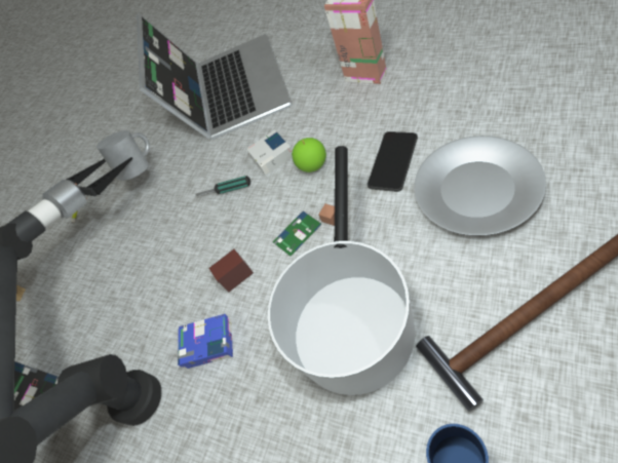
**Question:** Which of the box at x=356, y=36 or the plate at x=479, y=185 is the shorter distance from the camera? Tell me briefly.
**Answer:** The plate, by the look of it.

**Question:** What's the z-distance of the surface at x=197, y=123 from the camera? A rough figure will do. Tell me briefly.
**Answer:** Roughly 1033 millimeters.

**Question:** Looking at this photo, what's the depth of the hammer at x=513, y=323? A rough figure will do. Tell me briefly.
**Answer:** Approximately 625 millimeters.

